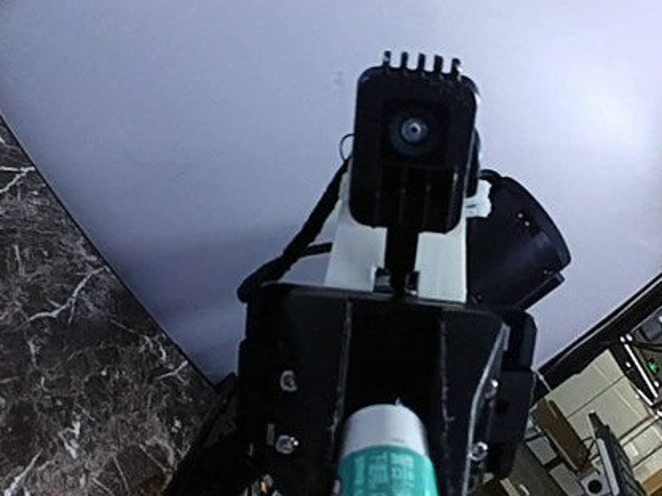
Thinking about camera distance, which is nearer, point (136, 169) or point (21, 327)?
point (21, 327)

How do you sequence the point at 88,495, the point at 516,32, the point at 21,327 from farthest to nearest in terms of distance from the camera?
the point at 516,32, the point at 21,327, the point at 88,495

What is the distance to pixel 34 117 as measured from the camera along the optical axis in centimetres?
75.1

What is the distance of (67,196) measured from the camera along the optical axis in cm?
76.7

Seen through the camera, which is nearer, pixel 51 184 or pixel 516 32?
pixel 516 32

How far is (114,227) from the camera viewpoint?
0.768 meters

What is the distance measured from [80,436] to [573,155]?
2.239ft

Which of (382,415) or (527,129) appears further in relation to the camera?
(527,129)

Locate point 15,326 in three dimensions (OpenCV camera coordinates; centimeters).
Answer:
(-31.5, 7.4, 48.0)

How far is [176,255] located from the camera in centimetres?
76.8

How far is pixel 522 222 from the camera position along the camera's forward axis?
246mm

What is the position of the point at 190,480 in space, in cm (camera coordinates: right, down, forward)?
(-15.3, 24.6, 53.6)

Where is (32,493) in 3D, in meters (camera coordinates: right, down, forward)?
(-0.247, 0.196, 0.371)

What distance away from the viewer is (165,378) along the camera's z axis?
0.646 m

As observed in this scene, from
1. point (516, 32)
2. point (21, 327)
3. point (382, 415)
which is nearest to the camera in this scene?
point (382, 415)

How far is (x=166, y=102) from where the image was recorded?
0.730 metres

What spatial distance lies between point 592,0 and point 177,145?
2.004 feet

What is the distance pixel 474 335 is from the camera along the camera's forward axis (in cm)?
15.5

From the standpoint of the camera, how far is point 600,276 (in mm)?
717

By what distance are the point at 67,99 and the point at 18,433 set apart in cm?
52.4

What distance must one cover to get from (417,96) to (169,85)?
0.646 m

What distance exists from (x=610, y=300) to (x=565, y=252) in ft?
1.835

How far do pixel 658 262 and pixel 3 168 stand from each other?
912 millimetres
